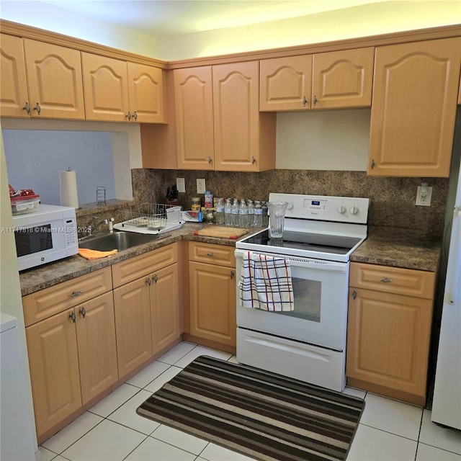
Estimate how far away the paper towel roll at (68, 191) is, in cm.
277.0
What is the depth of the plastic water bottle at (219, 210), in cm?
325.4
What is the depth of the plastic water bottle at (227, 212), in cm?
321.7
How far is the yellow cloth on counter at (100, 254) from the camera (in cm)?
239.8
